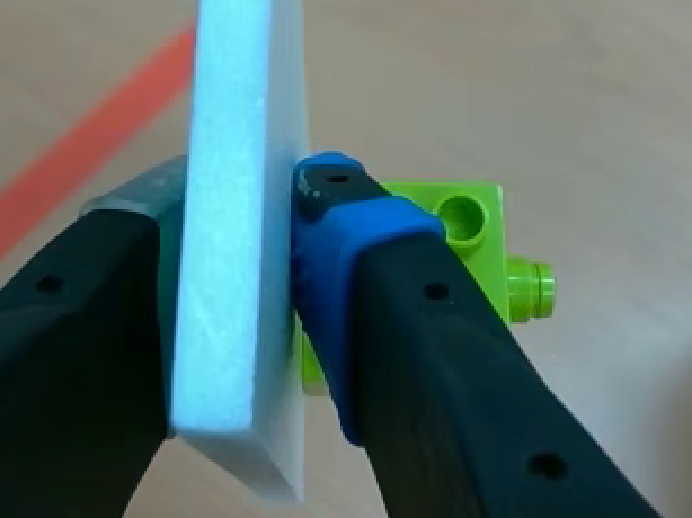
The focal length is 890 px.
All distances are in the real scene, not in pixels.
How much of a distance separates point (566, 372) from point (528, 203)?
6.2cm

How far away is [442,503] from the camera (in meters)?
0.075

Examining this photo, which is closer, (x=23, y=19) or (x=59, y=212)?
(x=59, y=212)

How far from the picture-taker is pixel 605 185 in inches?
12.27

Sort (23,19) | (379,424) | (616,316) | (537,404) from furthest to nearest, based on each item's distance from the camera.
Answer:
(23,19) > (616,316) > (379,424) > (537,404)

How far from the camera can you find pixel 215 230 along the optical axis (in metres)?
0.091

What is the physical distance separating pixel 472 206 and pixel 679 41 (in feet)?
0.816

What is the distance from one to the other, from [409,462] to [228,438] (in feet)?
0.060

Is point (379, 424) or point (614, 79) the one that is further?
point (614, 79)

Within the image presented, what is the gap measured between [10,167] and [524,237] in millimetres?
181

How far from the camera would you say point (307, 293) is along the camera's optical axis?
111mm

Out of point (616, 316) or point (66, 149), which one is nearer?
point (616, 316)

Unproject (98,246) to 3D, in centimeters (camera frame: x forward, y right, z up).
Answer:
(10.0, -2.8, 0.2)

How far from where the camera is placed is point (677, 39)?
0.345 meters

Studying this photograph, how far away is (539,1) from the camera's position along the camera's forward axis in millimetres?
353

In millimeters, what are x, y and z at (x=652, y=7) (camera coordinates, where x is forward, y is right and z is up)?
(353, 126, 103)

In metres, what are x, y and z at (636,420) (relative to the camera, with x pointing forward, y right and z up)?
(0.273, 0.088, -0.049)

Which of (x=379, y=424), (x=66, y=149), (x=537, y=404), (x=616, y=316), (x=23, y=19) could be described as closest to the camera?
(x=537, y=404)

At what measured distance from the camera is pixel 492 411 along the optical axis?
73 millimetres

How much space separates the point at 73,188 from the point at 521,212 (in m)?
0.156

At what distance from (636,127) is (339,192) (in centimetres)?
24.0

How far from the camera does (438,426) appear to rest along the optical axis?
75 mm

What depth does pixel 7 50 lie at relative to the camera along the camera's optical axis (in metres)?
0.335
